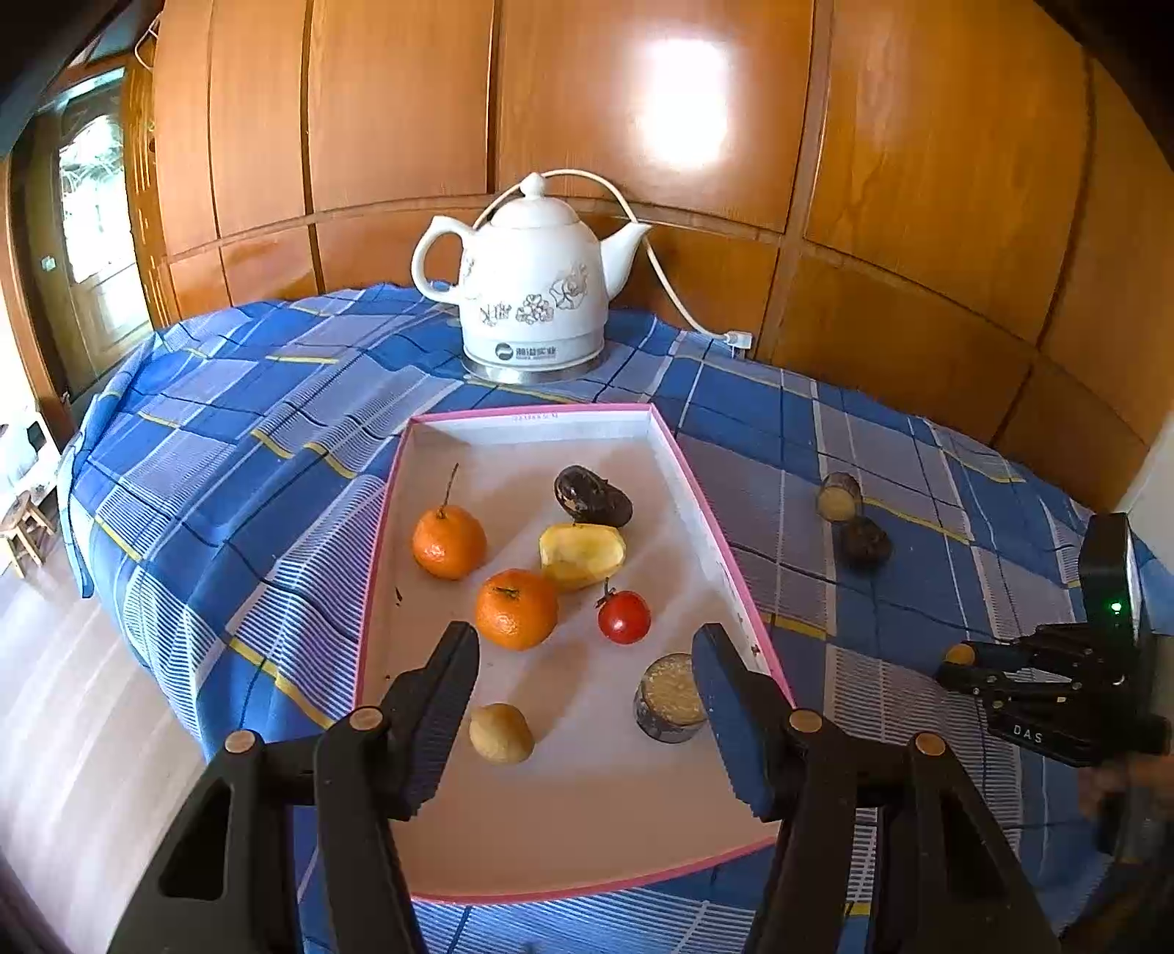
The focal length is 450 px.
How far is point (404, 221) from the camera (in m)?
0.544
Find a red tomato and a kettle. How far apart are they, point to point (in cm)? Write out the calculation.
Red tomato: pixel (624, 617), depth ≈ 21.0 cm
Kettle: pixel (525, 286), depth ≈ 35.4 cm
Offset in the image plane ≈ 25.5 cm
Depth offset = 35.4 − 21.0 = 14.4 cm
Distance = √(offset in the image plane² + depth offset²) = √(25.5² + 14.4²) = 29.3 cm
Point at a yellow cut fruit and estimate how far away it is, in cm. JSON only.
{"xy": [584, 555], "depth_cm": 23.1}
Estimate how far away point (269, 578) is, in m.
0.237
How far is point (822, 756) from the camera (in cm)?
6.2
